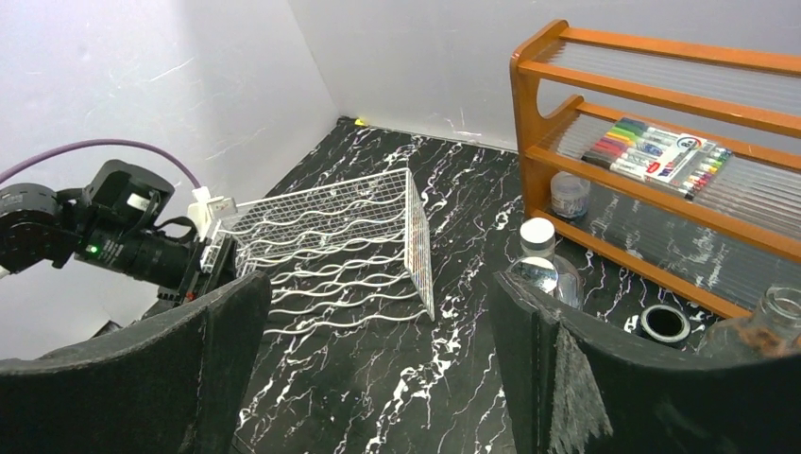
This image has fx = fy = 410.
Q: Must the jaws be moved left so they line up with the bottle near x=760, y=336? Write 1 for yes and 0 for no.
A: 0
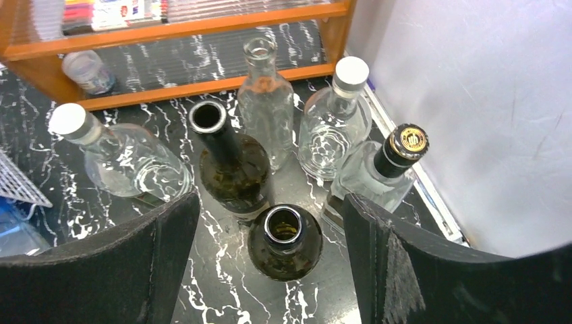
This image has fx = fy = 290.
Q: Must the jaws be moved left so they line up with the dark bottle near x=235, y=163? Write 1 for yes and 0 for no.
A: 1
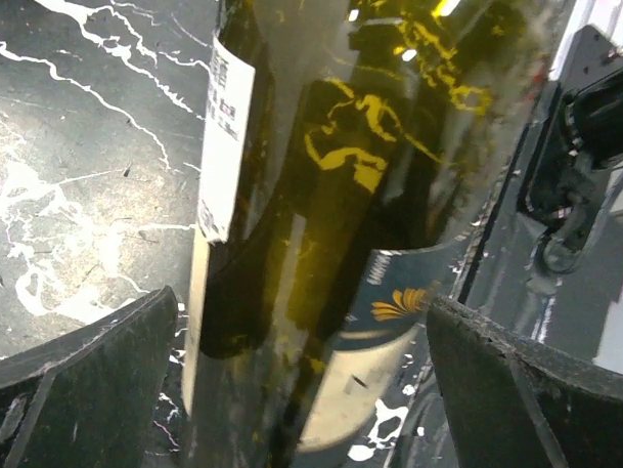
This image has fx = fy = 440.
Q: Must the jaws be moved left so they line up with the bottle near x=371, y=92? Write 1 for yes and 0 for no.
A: 0
